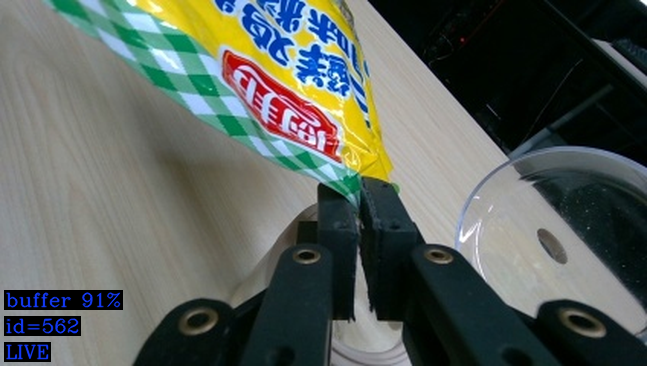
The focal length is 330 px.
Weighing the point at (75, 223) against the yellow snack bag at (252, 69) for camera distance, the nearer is the yellow snack bag at (252, 69).
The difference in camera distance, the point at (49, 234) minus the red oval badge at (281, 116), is 7.5 cm.
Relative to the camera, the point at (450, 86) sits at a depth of 188.8 cm.
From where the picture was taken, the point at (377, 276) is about 8.0 cm away.
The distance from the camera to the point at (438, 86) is 54.9 cm.
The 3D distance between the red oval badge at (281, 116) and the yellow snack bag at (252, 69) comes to 1.7 cm.
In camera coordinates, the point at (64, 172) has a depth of 20.4 cm.
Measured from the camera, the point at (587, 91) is 136.3 cm away.
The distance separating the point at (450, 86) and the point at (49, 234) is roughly 200.6 cm.
